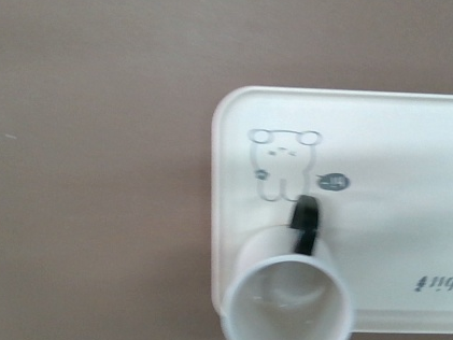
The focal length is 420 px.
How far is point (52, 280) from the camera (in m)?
0.39
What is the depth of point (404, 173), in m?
0.36
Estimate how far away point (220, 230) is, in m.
0.38
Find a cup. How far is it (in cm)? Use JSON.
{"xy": [288, 312], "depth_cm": 38.8}
